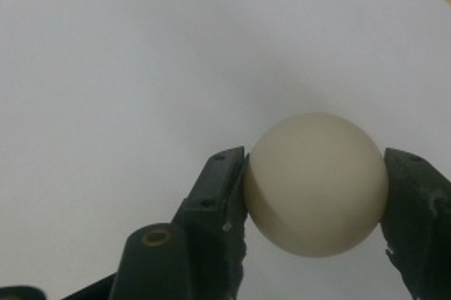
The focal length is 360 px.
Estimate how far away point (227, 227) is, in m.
0.079
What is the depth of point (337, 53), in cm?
25.0
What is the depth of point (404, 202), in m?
0.087
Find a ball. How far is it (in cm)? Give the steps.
Position in the image: (315, 172)
Opposite edges: (284, 121), (348, 249)
Apparent size = sqrt((348 - 284)**2 + (249 - 121)**2) = 143 px
Physical size ~ 3.7 cm
Distance from the camera = focal length * physical size / apparent size = 360 * 3.7 / 143 = 9.3 cm
